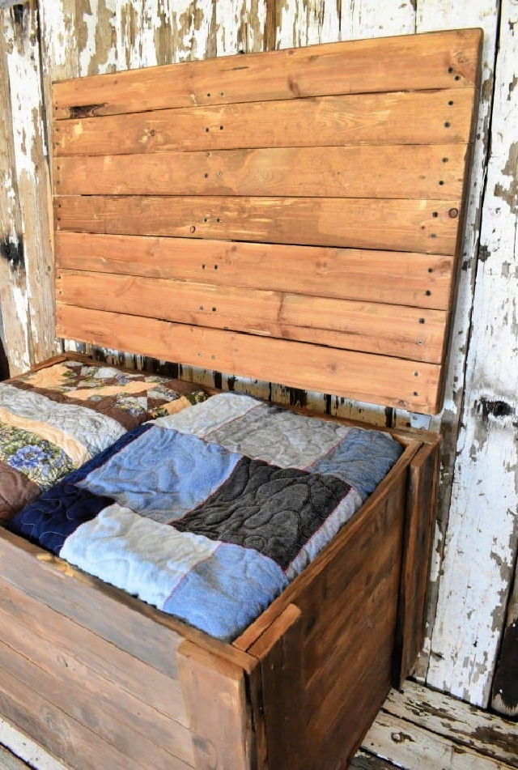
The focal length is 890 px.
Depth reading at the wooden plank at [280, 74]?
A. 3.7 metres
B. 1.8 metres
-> B
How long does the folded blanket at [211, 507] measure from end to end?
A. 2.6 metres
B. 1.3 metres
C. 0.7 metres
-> C
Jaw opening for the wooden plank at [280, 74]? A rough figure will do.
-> 0.1 metres
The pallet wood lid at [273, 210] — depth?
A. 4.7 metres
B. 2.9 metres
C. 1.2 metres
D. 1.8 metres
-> D
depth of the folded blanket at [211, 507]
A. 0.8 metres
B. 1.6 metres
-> B
